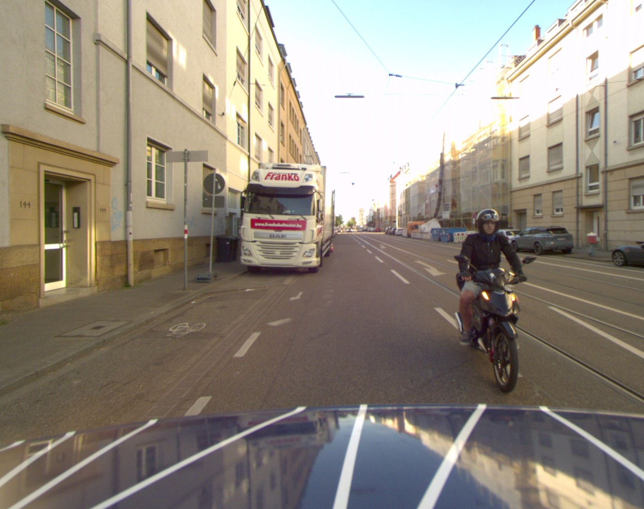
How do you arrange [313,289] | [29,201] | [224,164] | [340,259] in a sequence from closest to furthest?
[29,201] < [313,289] < [224,164] < [340,259]

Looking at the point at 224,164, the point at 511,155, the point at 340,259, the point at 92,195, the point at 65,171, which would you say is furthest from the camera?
the point at 511,155

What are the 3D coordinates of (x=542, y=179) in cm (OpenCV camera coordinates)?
(1647, -550, 2374)

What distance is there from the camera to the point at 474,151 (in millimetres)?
32168

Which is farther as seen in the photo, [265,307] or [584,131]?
[584,131]

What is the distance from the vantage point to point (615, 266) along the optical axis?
1292cm

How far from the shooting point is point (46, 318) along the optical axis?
673cm

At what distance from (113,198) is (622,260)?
17.1 metres

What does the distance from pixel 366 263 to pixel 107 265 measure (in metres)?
9.68

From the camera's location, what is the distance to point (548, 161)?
23.0 metres

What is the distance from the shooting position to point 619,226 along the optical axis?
1678 centimetres

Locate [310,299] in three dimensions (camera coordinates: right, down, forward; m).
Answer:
(-0.17, 1.04, 8.39)

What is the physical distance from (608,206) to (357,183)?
20.0 meters

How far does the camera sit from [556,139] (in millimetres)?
21861

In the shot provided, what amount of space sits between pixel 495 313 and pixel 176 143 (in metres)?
11.0

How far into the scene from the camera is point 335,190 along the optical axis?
2097cm

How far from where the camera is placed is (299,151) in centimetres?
4082

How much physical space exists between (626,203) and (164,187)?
69.4 ft

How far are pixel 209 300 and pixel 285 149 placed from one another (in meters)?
25.6

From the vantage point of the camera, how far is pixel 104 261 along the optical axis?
8377 mm

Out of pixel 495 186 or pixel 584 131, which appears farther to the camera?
pixel 495 186

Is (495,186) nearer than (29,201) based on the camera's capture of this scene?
No

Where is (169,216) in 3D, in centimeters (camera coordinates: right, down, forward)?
(-450, -119, 1127)
